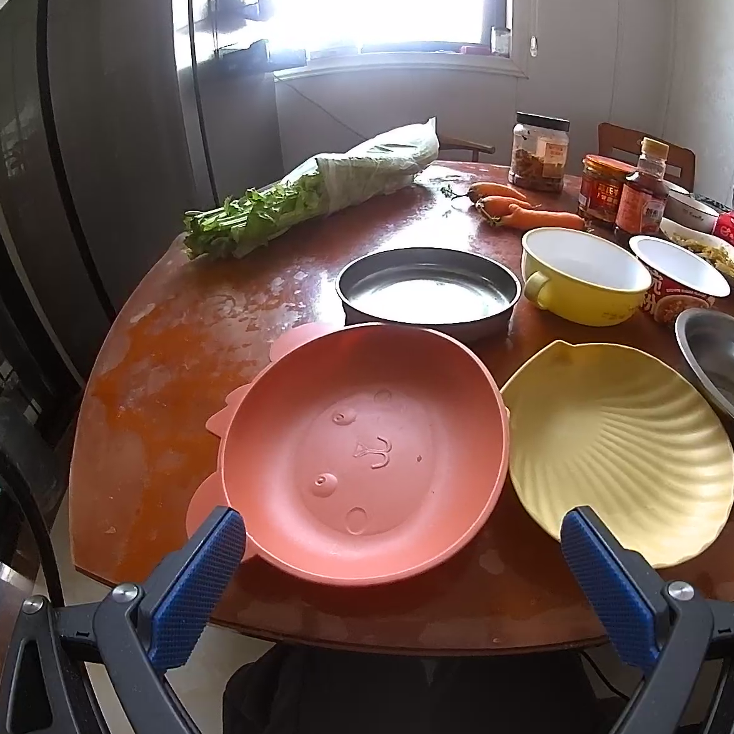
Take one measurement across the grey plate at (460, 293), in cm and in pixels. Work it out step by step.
Real size ≈ 13.9 cm
Edge pixels: (338, 276), (514, 304)
Apparent size = √((514 − 338)² + (304 − 276)²) = 178 px
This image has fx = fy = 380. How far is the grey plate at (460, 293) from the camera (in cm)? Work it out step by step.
Distance = focal length × real size / apparent size = 380 × 13.9 / 178 = 29.7 cm
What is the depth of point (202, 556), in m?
0.08
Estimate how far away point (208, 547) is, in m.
0.09
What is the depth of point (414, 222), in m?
0.43
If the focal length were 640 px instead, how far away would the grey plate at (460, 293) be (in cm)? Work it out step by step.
Distance = focal length × real size / apparent size = 640 × 13.9 / 178 = 50.0 cm
